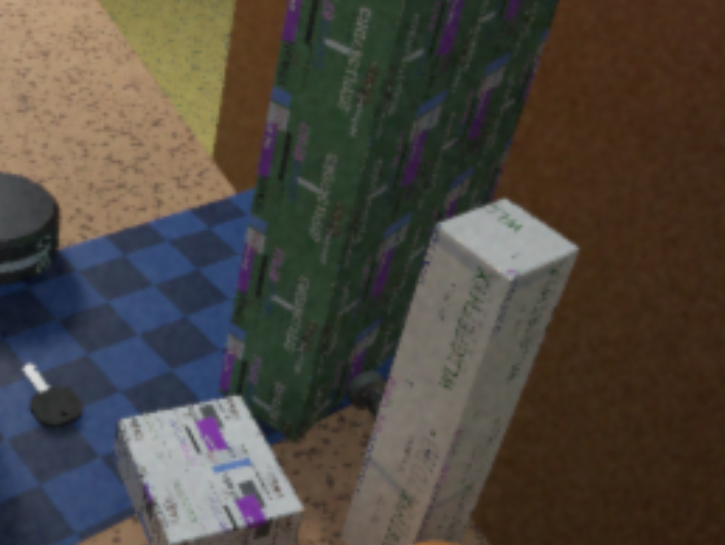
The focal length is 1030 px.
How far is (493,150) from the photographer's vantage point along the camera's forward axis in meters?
0.627

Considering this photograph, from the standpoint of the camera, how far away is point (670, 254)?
0.799m

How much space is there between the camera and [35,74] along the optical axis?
843mm

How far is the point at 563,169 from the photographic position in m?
0.883

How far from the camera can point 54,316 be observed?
0.614 m

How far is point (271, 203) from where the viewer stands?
51.0cm

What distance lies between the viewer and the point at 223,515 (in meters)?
0.489

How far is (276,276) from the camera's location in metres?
0.529
